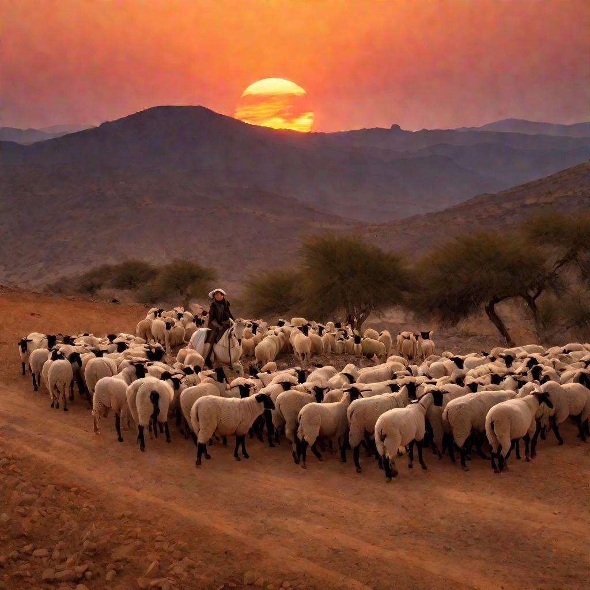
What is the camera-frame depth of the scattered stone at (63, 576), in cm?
545.7
